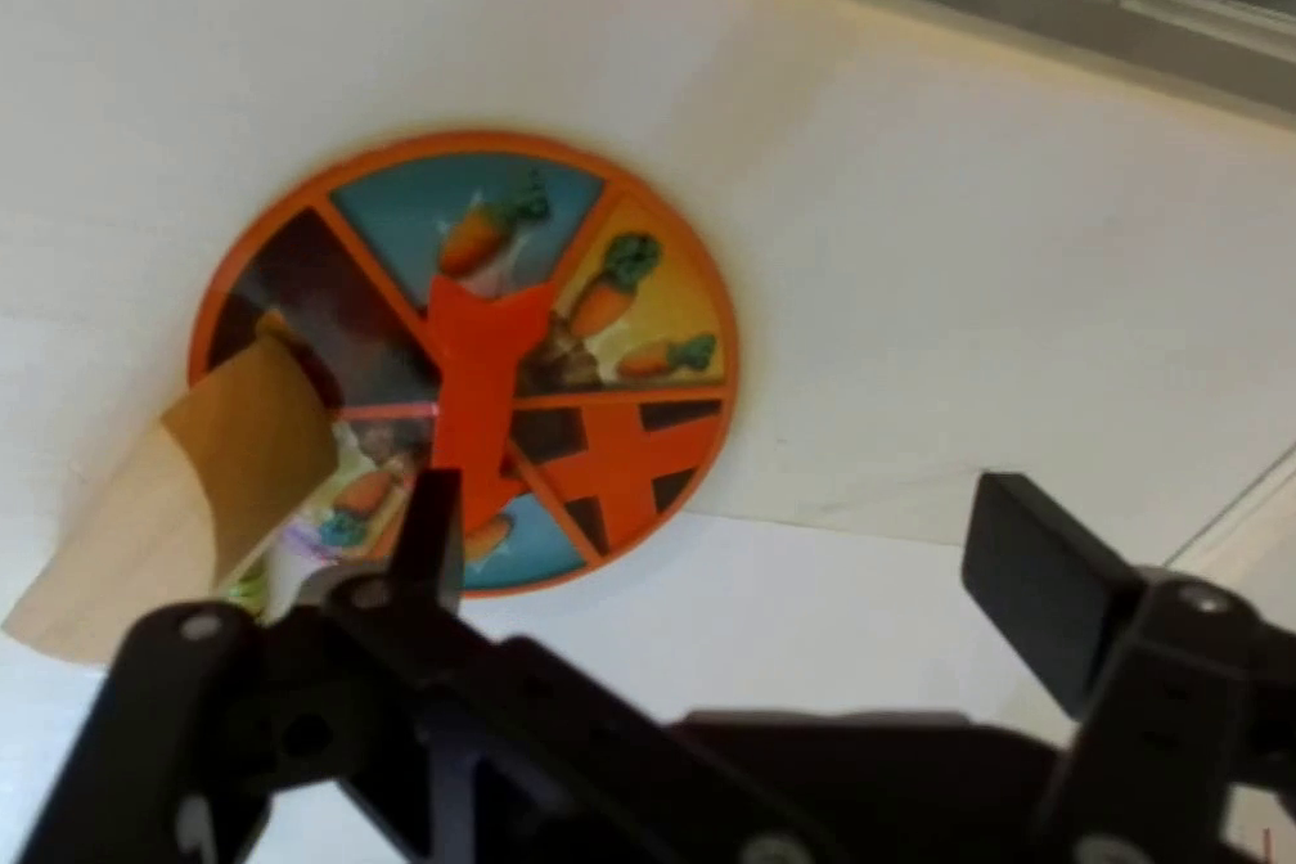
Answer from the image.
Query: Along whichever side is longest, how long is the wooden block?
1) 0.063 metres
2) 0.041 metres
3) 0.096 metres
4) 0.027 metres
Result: 1) 0.063 metres
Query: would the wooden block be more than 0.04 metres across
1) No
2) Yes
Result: 1) No
